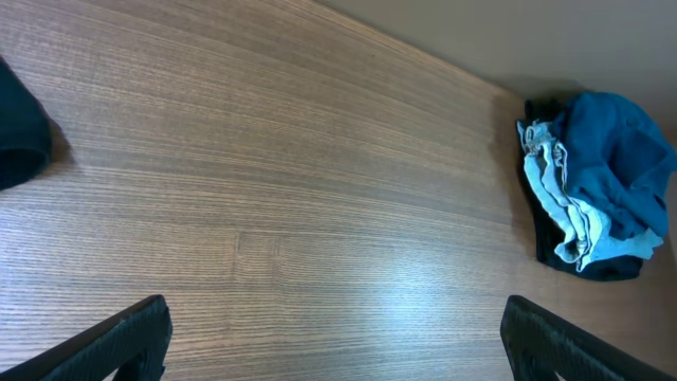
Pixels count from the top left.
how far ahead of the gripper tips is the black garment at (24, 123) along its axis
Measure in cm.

Still 15.6 centimeters.

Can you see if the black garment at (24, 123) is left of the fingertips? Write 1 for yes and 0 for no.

1

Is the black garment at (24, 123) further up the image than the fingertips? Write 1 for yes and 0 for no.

1.

